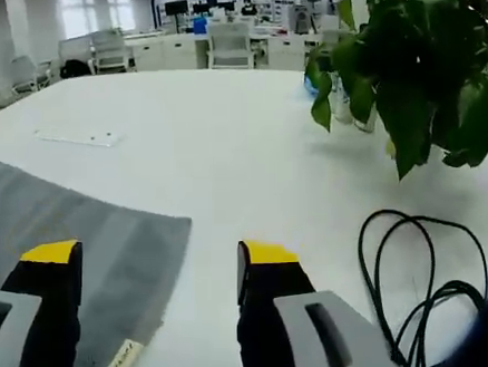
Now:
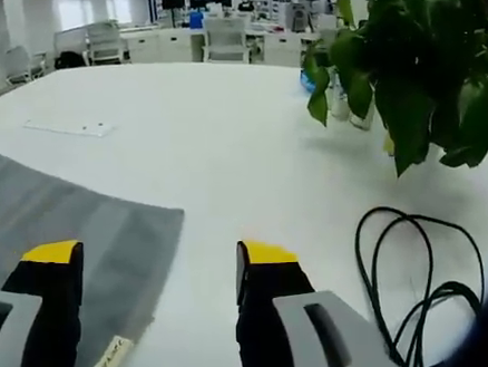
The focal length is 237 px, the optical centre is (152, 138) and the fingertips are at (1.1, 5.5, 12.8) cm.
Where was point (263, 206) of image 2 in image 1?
[267, 212]
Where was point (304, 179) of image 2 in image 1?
[308, 184]
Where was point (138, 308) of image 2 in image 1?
[148, 313]
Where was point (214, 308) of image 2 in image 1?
[219, 313]
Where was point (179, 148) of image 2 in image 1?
[186, 157]
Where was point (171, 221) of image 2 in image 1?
[179, 229]
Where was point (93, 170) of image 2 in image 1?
[101, 180]
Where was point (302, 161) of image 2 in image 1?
[306, 166]
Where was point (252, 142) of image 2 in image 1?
[257, 148]
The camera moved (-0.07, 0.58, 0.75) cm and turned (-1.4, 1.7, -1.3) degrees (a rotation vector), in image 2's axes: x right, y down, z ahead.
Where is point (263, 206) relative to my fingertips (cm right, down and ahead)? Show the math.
Same point in image 1: (267, 212)
Lens distortion: too large to triangulate
Depth by eye ≈ 22.8 cm
Right of the camera ≈ 11.9 cm
Down from the camera ≈ 7.4 cm
From the fingertips = (right, down, depth) − fingertips = (11.9, 7.4, 22.8) − (1.1, 5.5, 12.8) = (10.8, 1.9, 10.0) cm
Would the fingertips close on that exact spot? no
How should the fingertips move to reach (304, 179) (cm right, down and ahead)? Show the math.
Same point in image 1: (308, 184)
Lens distortion: too large to triangulate
Depth by eye ≈ 25.3 cm
Right of the camera ≈ 19.2 cm
Down from the camera ≈ 5.2 cm
From the fingertips = (right, down, depth) − fingertips = (19.2, 5.2, 25.3) − (1.1, 5.5, 12.8) = (18.1, -0.3, 12.5) cm
Would the fingertips close on that exact spot? no
